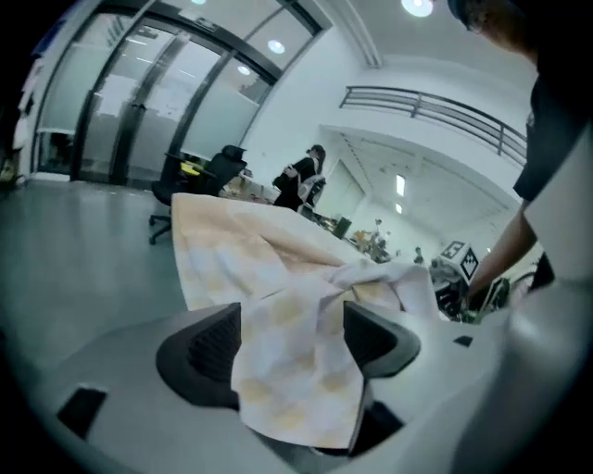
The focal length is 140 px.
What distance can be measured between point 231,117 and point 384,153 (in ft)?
10.27

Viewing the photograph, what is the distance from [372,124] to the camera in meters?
1.79

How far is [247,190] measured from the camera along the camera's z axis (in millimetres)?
2015

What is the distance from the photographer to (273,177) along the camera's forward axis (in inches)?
99.77

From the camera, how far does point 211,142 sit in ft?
5.88

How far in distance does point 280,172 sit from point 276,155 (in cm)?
35.0

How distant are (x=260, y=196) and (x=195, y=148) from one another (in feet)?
4.37

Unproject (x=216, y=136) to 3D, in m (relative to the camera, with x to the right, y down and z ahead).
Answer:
(-1.288, -1.596, 1.785)

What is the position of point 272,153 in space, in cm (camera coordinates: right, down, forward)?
(-41.8, -147.3, 226.6)

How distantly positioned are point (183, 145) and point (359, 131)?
2.91m

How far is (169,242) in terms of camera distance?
1.02 metres

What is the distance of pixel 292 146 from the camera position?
2.41 m

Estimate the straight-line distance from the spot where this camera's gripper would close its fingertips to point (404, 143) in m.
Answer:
2.65

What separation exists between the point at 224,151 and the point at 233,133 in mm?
969

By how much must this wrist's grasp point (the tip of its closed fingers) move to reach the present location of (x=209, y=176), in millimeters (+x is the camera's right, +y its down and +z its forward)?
(-697, -524, 850)

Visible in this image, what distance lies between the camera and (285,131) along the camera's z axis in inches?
85.21

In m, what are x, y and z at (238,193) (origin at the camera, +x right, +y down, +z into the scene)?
(-0.804, -0.577, 1.820)

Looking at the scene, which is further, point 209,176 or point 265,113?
point 265,113

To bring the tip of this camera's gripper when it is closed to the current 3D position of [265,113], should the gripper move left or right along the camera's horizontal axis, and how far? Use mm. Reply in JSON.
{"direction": "left", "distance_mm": 501}

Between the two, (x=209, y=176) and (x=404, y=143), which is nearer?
(x=209, y=176)

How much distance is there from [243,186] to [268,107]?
1.37 metres

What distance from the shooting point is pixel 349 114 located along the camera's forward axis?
2.05m

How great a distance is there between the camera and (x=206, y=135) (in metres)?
1.68
